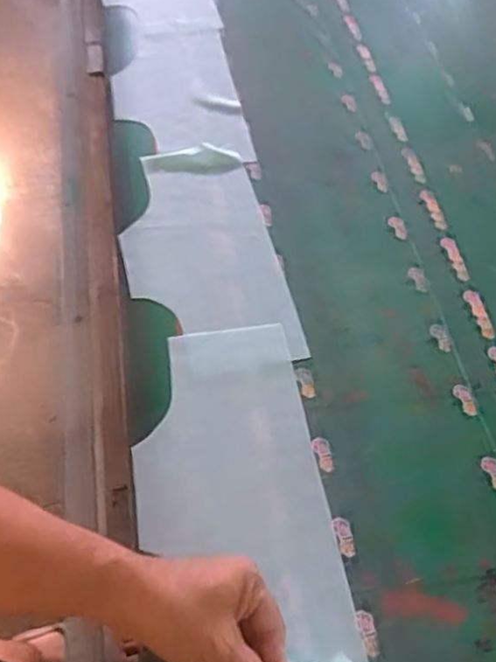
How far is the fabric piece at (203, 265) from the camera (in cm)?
73.6
